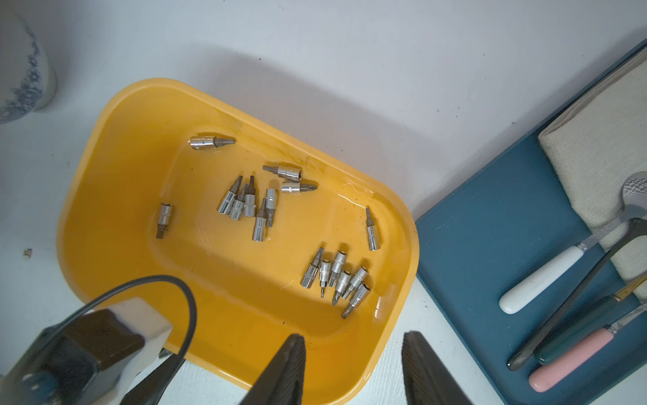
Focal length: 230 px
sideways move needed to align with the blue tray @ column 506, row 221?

Right: 0.164 meters

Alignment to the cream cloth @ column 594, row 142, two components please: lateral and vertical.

Right: 0.221 meters, up: 0.049 meters

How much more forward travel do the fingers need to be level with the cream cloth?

Around 0.138 meters

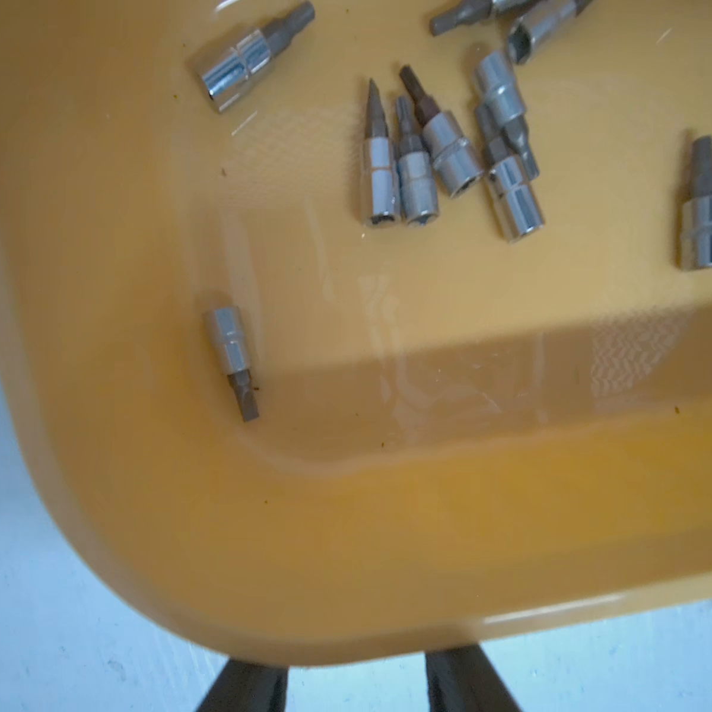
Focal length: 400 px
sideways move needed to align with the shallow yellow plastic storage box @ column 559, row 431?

Right: 0.082 meters

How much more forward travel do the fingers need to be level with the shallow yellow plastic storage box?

Around 0.053 meters

